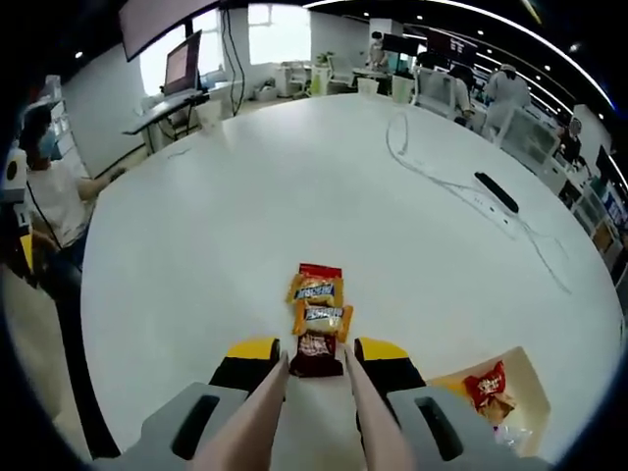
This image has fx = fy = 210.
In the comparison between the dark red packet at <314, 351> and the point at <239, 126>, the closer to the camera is the dark red packet at <314, 351>.
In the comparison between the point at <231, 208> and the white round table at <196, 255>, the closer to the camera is the white round table at <196, 255>.
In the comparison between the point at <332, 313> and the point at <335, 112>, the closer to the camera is the point at <332, 313>.
